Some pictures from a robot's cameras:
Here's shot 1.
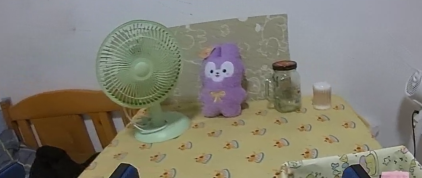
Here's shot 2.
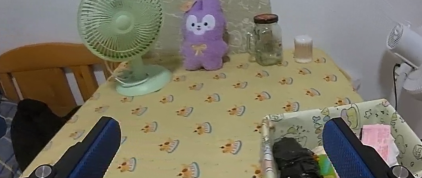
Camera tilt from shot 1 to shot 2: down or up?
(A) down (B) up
A
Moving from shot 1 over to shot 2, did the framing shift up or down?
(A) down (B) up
A
